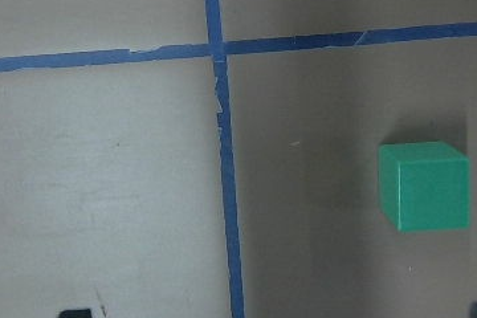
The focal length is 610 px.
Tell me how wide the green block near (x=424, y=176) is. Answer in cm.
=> 6.1 cm
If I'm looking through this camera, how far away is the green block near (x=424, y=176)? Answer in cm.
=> 41.0 cm
